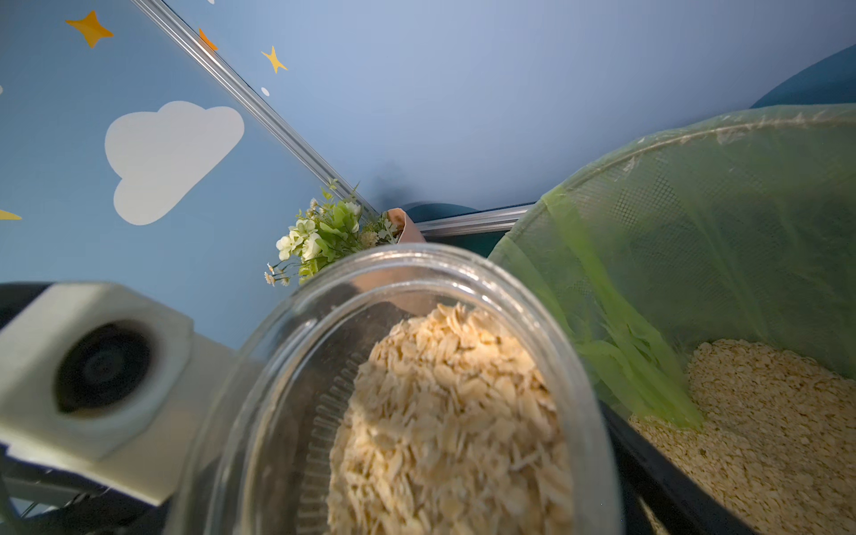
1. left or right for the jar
Left.
